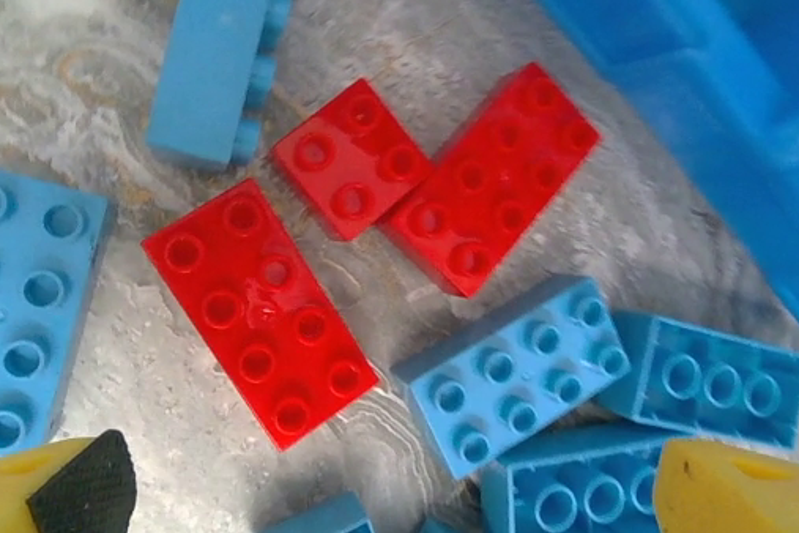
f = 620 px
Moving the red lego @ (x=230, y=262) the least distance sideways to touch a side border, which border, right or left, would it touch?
Left.
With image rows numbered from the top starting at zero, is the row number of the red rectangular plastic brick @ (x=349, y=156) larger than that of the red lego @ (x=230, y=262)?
No.
